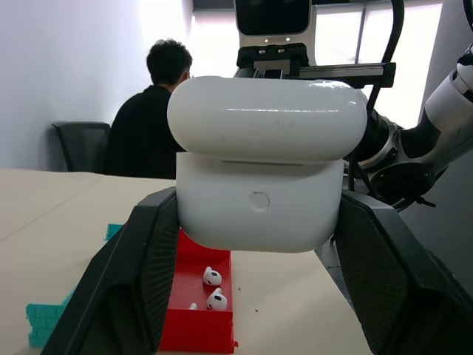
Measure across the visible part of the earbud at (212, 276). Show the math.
True size ~ 1.7 cm
Edge pixels: (203, 274), (221, 278)
Size in the image = sqrt((221 - 203)**2 + (278 - 274)**2) = 18 px
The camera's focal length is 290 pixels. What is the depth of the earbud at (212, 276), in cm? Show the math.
Distance from the camera = focal length * true size / size in the image = 290 * 1.7 / 18 = 27.4 cm
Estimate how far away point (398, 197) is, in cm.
32.0
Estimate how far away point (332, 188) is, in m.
0.083
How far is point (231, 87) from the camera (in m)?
0.076
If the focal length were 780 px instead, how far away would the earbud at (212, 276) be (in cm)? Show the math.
Distance from the camera = focal length * true size / size in the image = 780 * 1.7 / 18 = 73.7 cm
